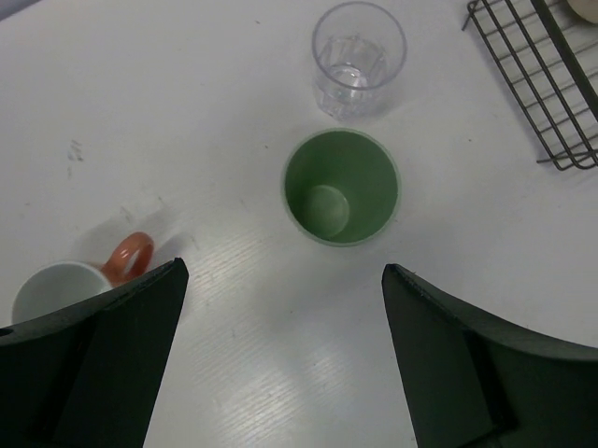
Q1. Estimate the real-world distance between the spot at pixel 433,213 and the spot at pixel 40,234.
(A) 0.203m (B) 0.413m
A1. (B)

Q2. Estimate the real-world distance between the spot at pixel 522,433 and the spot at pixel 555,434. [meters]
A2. 0.008m

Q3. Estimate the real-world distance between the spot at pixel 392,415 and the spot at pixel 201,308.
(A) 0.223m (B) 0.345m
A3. (A)

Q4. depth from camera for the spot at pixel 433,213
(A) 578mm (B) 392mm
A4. (B)

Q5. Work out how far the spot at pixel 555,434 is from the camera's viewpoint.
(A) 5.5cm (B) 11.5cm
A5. (A)

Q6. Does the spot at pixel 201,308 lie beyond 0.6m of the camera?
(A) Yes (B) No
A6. (B)

